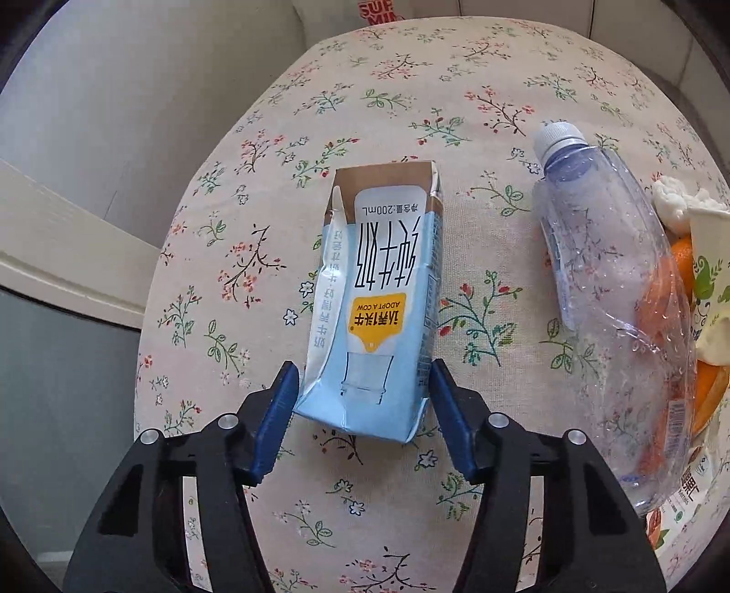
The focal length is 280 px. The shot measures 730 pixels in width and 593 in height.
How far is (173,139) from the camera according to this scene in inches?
11.48

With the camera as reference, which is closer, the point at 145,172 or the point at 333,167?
the point at 333,167

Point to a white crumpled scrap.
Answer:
[675, 201]

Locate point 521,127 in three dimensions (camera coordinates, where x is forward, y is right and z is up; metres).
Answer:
(0.143, 0.106, 0.116)

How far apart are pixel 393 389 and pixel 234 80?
558 millimetres

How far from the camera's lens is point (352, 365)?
0.361ft

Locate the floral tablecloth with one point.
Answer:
[256,219]

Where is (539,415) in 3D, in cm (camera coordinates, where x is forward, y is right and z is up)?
(10.6, 8.3, -5.6)

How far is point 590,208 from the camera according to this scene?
0.12 metres

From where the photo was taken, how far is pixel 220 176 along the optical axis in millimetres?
213

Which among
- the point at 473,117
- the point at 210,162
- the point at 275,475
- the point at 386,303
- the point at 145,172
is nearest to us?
the point at 386,303

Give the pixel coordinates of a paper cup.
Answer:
(712, 283)

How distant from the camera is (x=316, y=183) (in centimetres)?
17.4

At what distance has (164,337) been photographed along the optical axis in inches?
7.20

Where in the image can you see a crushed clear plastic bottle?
[607,283]

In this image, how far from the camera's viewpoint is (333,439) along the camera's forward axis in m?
0.13

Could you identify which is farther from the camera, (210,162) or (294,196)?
(210,162)

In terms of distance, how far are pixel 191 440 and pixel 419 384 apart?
8.4 cm

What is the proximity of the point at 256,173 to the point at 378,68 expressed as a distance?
0.15m

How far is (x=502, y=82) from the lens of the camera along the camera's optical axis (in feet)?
0.52

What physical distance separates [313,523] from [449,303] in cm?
14.5
